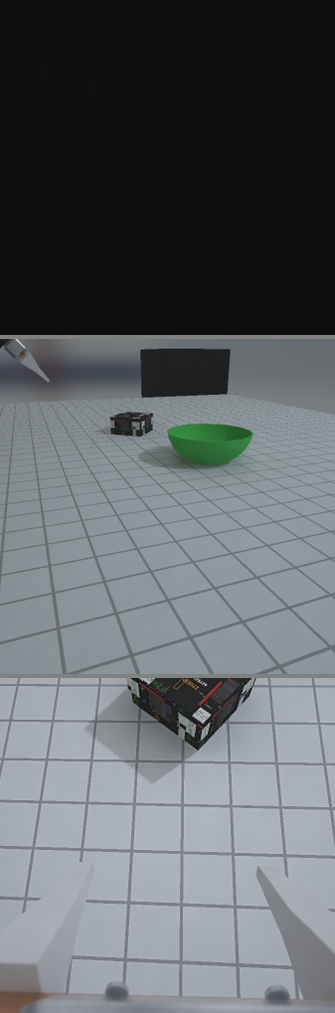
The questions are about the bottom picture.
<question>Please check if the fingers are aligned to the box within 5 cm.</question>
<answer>no</answer>
